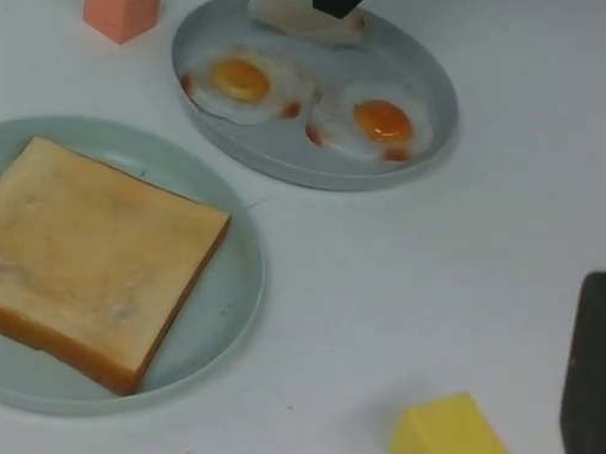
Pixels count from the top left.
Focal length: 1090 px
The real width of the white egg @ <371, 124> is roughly 8 cm.
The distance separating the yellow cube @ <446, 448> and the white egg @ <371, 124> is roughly 25 cm.
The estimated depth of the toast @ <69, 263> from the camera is 54 cm.
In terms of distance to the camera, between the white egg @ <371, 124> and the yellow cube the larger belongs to the white egg.
